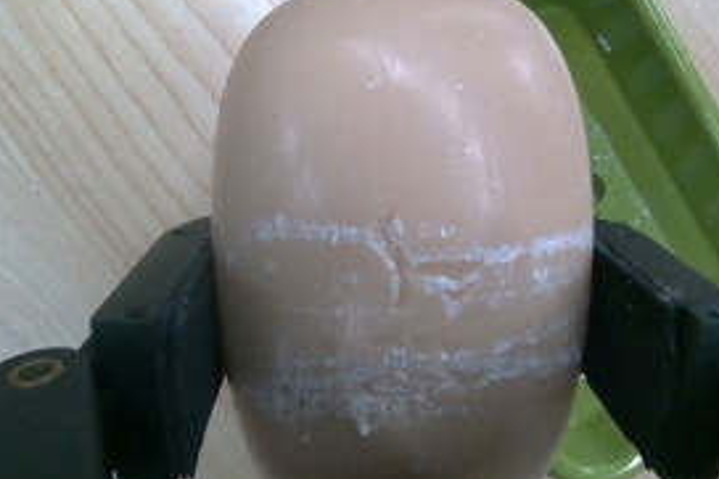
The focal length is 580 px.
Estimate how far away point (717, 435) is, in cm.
7.1
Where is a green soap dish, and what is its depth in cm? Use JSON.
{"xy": [678, 186], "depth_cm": 17.3}
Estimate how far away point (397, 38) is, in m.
0.073
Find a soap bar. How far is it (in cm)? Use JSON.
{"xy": [403, 197], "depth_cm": 7.1}
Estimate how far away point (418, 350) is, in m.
0.075
